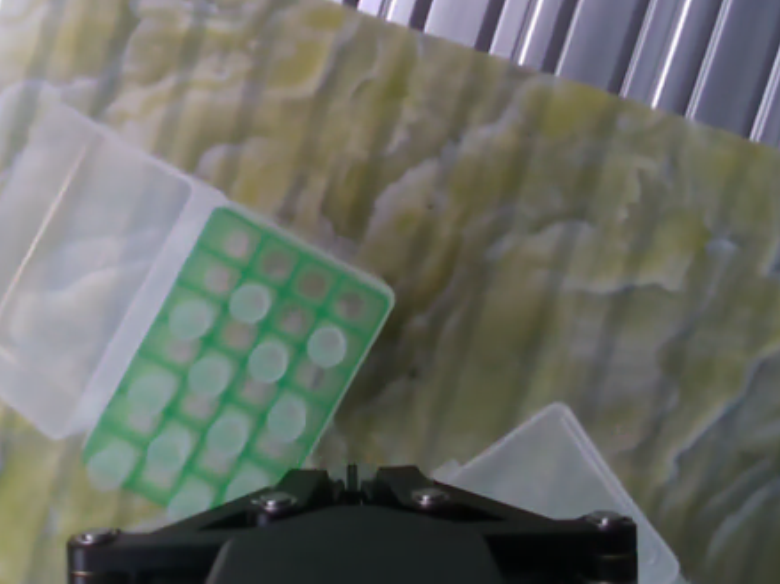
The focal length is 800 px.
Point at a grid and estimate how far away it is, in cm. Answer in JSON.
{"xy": [269, 320], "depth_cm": 32.8}
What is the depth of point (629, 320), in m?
0.464
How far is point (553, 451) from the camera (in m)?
0.466
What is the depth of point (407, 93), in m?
0.458
